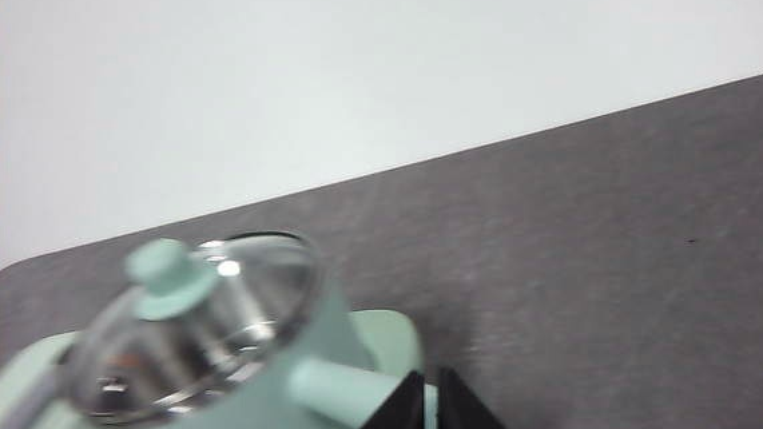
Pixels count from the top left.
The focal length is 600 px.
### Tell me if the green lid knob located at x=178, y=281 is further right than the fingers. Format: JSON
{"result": false}

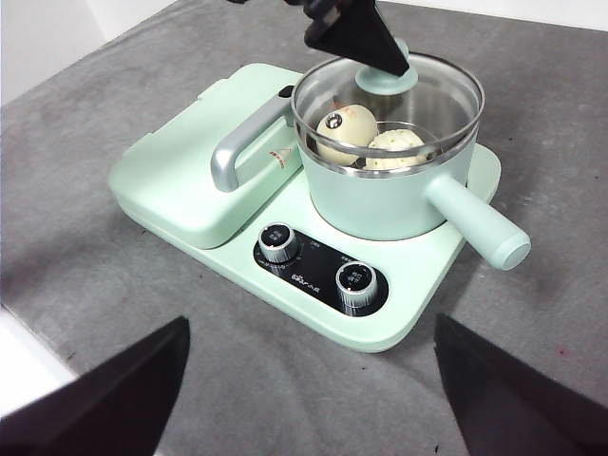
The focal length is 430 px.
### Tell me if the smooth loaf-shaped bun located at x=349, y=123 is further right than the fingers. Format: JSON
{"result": true}

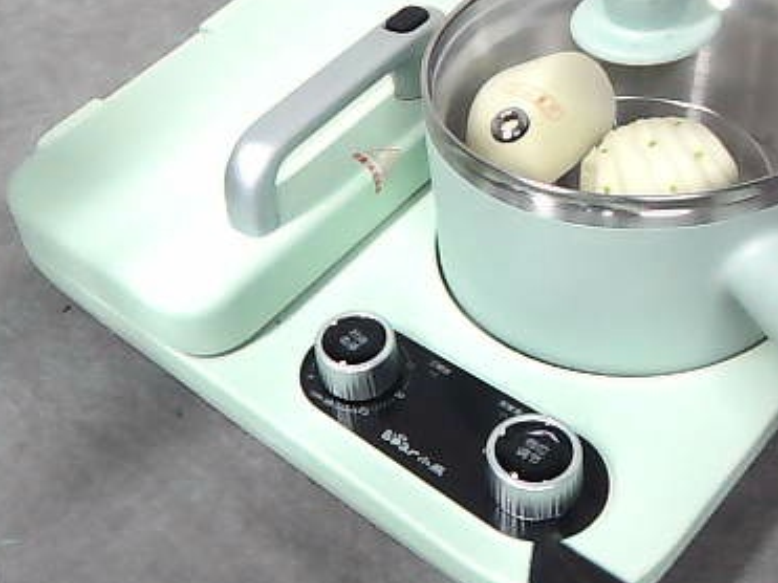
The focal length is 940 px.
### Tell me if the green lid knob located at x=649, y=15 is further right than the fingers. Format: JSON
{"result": true}

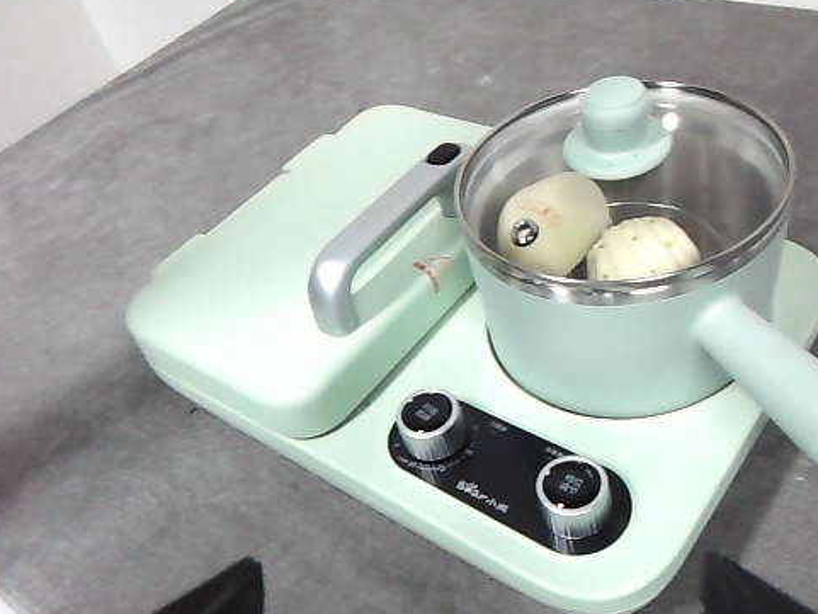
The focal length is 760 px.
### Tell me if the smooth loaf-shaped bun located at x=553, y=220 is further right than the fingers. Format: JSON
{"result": true}

